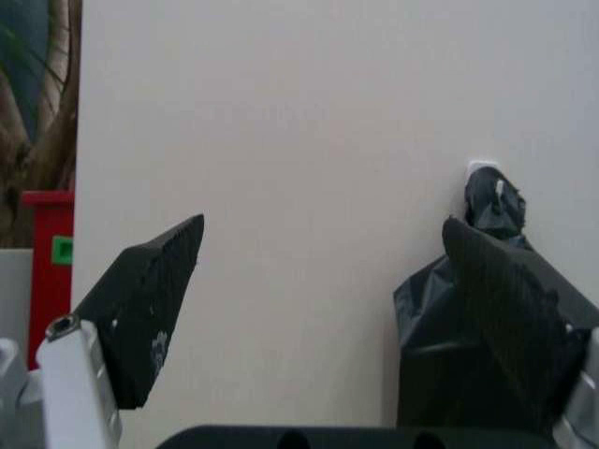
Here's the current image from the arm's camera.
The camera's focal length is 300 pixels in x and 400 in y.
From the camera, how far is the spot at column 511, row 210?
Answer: 16.2in
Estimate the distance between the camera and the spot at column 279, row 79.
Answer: 17.4in
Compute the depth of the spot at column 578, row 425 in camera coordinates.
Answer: 2.7in
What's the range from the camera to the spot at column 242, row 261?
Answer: 17.5in
